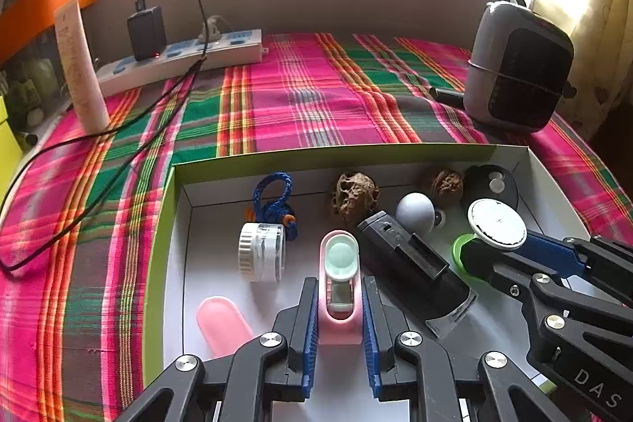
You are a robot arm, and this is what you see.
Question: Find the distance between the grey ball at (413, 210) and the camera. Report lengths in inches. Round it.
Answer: 5in.

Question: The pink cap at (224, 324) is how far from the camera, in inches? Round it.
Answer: 4in.

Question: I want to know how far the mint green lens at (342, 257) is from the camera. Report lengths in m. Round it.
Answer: 0.12m.

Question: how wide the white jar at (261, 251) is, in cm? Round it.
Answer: 2cm.

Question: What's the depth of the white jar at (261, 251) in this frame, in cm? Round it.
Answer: 11cm.

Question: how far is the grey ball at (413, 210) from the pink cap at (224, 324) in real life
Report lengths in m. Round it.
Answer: 0.10m.

